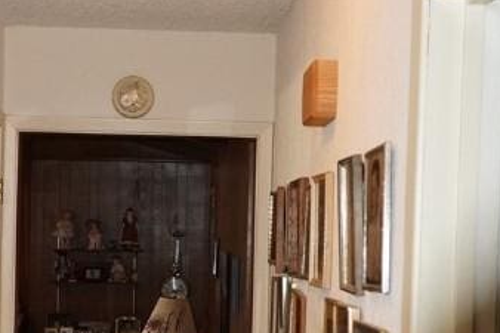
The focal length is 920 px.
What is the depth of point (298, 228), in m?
2.74
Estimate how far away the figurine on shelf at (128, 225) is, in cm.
866.4
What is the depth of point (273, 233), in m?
3.48
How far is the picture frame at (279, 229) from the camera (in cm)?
323.2
